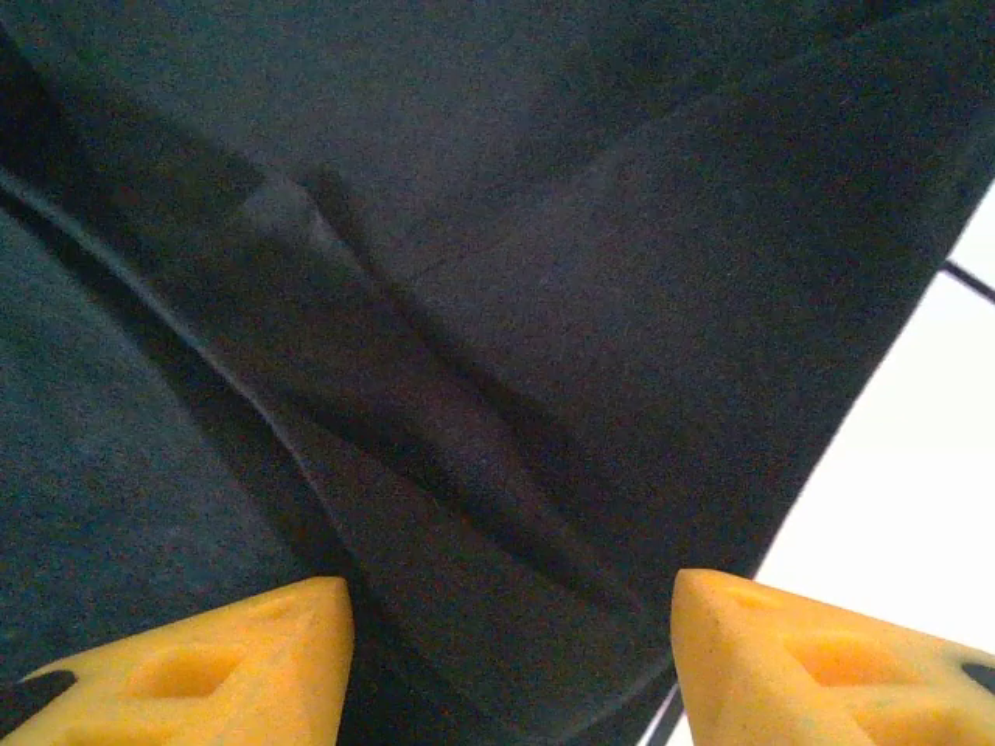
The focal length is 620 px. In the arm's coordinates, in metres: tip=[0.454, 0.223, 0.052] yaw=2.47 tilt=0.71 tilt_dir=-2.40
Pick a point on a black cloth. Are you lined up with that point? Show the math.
Black cloth: at (485, 311)
Spot straight below the gripper: (490, 587)
Error right in the image: about 0.000 m
Error up in the image: about 0.056 m
Image right, in the arm's axes = (cos(yaw), sin(yaw)) = (cos(2.47), sin(2.47)) = (-0.783, 0.622)
Image up, in the arm's axes = (-sin(yaw), cos(yaw)) = (-0.622, -0.783)
Move = error right * image right + error up * image up = 0.000 * (-0.783, 0.622) + 0.056 * (-0.622, -0.783) = (-0.035, -0.044) m
New position = tip + move = (0.454, 0.223) + (-0.035, -0.044) = (0.419, 0.179) m
Length of the move = sqrt((-0.035)^2 + (-0.044)^2) = 0.056 m
Lined up (within 0.02 m)? 0.056 >= 0.02, so no
